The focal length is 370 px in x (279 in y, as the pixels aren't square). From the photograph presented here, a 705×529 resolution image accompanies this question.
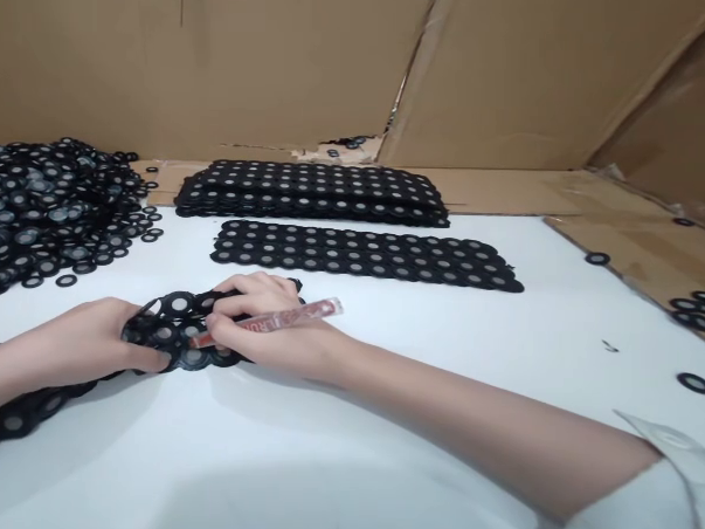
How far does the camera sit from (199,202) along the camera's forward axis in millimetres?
417

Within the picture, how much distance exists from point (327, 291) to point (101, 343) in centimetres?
20.9

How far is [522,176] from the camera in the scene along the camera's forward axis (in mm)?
682

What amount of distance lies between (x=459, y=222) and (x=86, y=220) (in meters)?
0.451

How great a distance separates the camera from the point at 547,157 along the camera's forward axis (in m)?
0.686

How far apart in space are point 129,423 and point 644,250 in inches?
22.10

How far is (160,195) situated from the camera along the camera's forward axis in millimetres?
436

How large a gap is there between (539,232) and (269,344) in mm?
414

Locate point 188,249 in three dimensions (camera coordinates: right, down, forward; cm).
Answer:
(-17.4, -1.9, 37.1)

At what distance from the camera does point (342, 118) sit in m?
0.666

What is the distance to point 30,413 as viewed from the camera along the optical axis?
0.193 meters

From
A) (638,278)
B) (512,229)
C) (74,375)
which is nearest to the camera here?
(74,375)

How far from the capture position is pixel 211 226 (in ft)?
1.345

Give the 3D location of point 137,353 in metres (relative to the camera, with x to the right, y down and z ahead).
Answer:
(-0.133, 0.077, 0.216)

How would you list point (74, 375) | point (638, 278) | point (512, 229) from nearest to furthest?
point (74, 375) < point (638, 278) < point (512, 229)

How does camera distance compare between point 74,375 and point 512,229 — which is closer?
point 74,375

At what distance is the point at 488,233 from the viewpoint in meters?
0.509

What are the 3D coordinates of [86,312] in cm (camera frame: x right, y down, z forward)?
(-16.5, 4.3, 20.3)

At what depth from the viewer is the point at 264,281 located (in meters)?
0.293

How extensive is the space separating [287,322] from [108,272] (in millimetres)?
211

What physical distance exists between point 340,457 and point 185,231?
0.998 ft

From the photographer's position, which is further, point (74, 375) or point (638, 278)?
point (638, 278)
